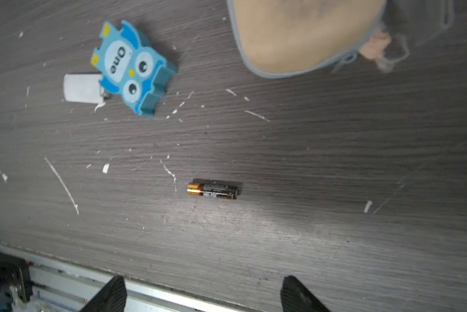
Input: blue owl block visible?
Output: yes
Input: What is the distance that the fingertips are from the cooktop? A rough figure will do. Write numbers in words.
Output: cooktop not found
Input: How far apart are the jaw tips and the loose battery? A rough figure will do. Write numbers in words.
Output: eight centimetres
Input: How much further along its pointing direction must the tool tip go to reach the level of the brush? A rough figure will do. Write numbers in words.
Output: brush not visible
